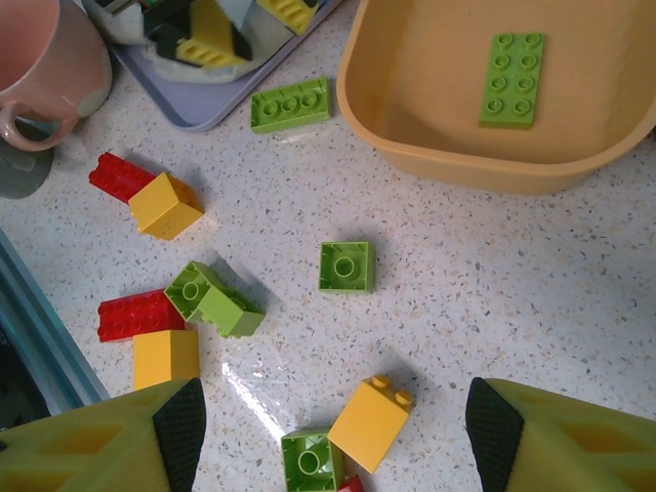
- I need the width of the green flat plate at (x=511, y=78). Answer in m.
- 0.031 metres
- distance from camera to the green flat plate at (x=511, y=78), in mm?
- 258 millimetres
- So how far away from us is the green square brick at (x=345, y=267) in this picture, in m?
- 0.258 metres
